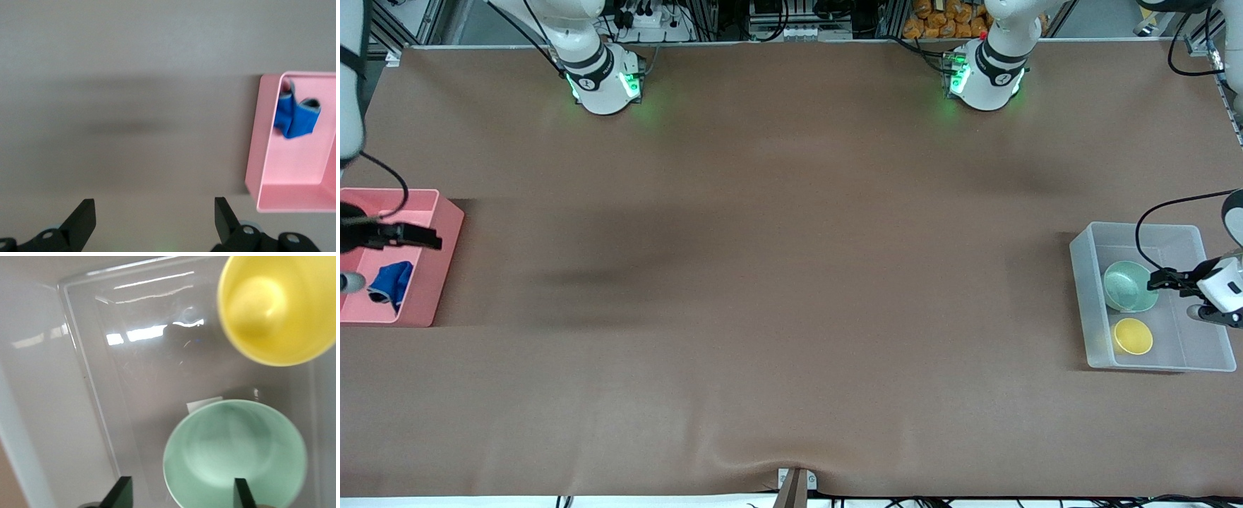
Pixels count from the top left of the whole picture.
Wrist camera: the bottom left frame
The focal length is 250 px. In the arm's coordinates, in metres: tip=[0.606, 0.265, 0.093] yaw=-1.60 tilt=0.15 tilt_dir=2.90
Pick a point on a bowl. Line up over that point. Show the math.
Bowl: at (235, 458)
Going straight down, the gripper lands at: (191, 442)
Gap right in the image ≈ 0.047 m
Gap up in the image ≈ -0.020 m
Image right, in the arm's axes = (cos(yaw), sin(yaw)) = (cos(-1.60), sin(-1.60)) = (-0.029, -1.000)
Image up, in the arm's axes = (-sin(yaw), cos(yaw)) = (1.000, -0.029)
Move = gap right × image right + gap up × image up = 0.047 × (-0.029, -1.000) + (-0.020) × (1.000, -0.029) = (-0.021, -0.046) m
Target = tip + move = (0.606, 0.265) + (-0.021, -0.046) = (0.585, 0.219) m
Length of the move = √((-0.021)² + (-0.046)²) = 0.051 m
Lined up before the move (within 0.02 m)? 0.051 ≥ 0.02, so no
